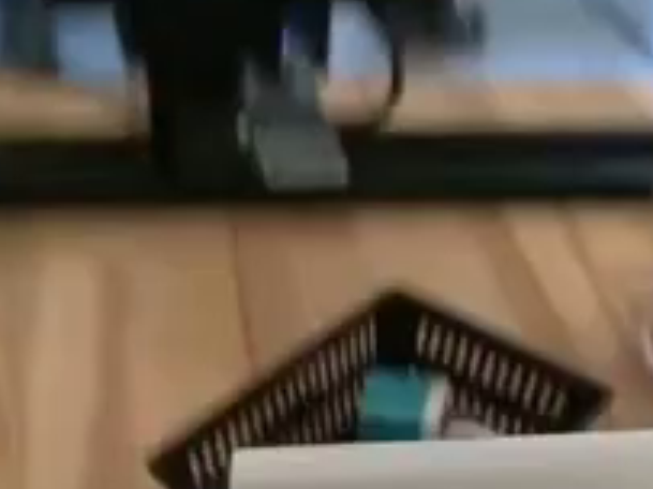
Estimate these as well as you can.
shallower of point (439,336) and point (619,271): point (439,336)
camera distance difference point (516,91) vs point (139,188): 5.6 inches
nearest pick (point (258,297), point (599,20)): point (258,297)
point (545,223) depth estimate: 24.6 inches
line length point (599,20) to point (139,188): 105.4 inches
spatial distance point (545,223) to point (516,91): 6.0 inches
